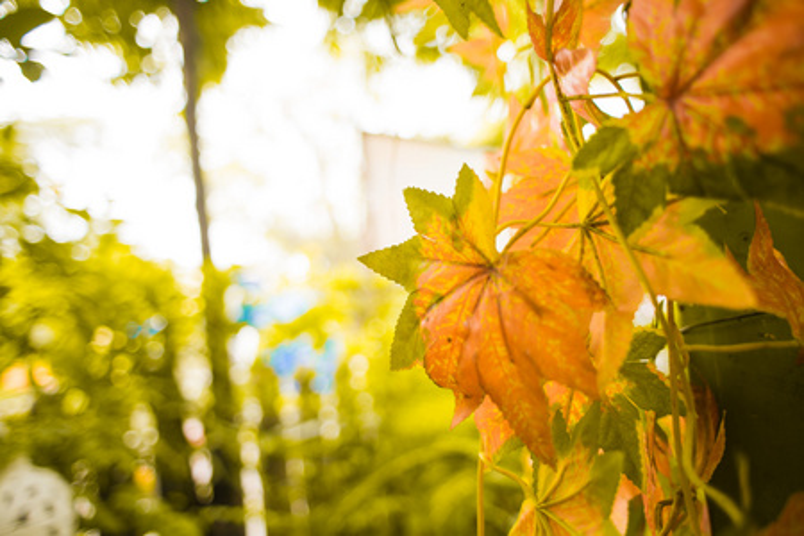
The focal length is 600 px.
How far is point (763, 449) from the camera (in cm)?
26.6
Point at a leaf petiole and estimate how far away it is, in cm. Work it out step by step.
Pixel: (508, 145)
Opposite edges: (495, 224), (545, 77)
Size in the image = √((545 - 495)² + (224 - 77)²) = 155 px
Real size ≈ 6.0 cm
Distance from the camera = focal length × real size / size in the image = 600 × 6.0 / 155 = 23.2 cm
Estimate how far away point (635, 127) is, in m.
0.17
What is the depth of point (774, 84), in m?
0.15
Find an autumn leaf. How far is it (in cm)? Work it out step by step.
Pixel: (494, 309)
Opposite edges: (415, 192), (551, 460)
Size in the image = √((551 - 415)² + (460 - 192)²) = 301 px
Real size ≈ 10.5 cm
Distance from the camera = focal length × real size / size in the image = 600 × 10.5 / 301 = 20.9 cm
